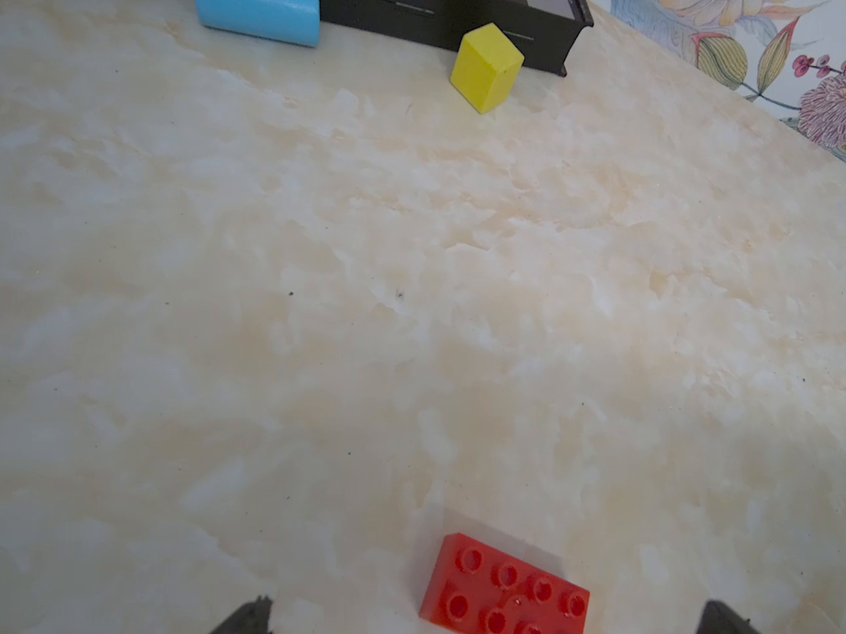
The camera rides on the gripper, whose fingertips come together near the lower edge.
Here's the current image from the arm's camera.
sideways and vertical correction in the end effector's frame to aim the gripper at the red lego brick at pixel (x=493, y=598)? right: 0.3 cm, down: 6.2 cm
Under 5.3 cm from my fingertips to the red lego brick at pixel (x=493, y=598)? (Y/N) N
